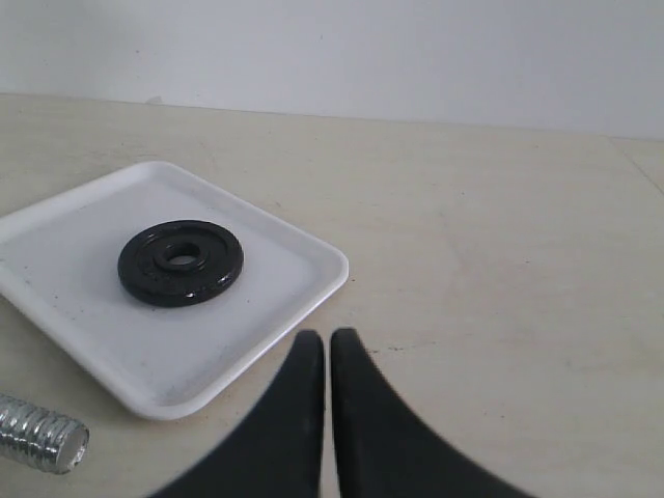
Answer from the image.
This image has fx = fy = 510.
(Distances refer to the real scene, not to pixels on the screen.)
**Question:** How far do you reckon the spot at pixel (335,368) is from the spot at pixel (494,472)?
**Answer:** Approx. 230 mm.

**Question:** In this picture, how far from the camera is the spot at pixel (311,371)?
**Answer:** Approx. 96 mm.

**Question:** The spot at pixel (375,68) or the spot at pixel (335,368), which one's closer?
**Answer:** The spot at pixel (335,368).

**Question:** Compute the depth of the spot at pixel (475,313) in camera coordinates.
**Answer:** Approx. 384 mm.

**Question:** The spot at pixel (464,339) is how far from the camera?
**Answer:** Approx. 361 mm.

